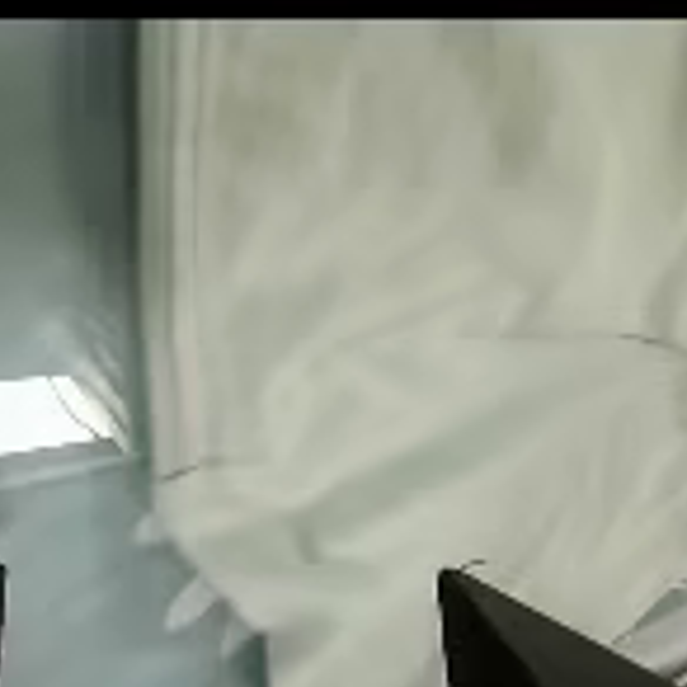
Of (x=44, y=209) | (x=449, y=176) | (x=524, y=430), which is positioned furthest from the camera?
(x=524, y=430)

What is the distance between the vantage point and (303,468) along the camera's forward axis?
0.235 m

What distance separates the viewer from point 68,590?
198 mm

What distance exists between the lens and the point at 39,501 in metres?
0.183

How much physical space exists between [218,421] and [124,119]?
6.6 centimetres

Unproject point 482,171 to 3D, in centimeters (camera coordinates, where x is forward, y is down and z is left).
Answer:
(23.4, -3.4, -2.8)

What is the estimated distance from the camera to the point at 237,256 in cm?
19.3

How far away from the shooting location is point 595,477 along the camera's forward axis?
0.350m

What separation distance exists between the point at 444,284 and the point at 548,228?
34mm

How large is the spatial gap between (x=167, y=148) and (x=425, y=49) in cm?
5.7

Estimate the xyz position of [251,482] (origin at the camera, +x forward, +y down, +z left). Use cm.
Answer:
(22.4, 2.8, 1.8)

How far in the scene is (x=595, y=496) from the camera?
358 millimetres

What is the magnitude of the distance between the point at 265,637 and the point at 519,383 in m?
0.090

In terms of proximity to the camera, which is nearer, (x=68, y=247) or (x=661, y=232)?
(x=68, y=247)

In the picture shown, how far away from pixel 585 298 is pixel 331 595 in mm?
98

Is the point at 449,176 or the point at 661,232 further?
the point at 661,232

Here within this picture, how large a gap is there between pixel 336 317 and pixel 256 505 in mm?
42

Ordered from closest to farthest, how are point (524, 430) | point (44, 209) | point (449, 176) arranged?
1. point (44, 209)
2. point (449, 176)
3. point (524, 430)

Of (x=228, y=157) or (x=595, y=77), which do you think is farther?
(x=595, y=77)

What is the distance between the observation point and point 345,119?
19.8 centimetres

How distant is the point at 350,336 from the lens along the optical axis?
0.226m

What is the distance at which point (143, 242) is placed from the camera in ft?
0.577

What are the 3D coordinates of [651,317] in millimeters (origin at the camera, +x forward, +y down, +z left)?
(324, -7, -85)
